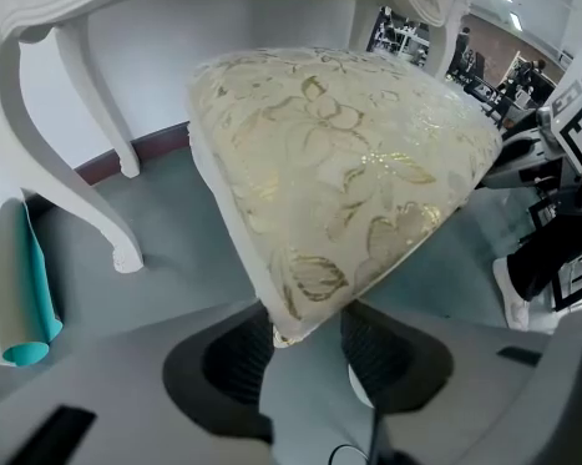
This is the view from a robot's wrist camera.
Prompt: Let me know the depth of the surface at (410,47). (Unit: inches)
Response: 102.3 inches.

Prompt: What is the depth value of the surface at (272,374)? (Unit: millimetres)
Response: 358 millimetres.

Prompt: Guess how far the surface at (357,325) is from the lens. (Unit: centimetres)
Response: 8.0 centimetres.

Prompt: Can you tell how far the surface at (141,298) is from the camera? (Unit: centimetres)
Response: 41.3 centimetres.

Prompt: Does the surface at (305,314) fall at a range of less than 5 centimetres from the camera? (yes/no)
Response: No.

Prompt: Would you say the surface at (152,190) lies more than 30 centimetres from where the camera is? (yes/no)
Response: Yes.

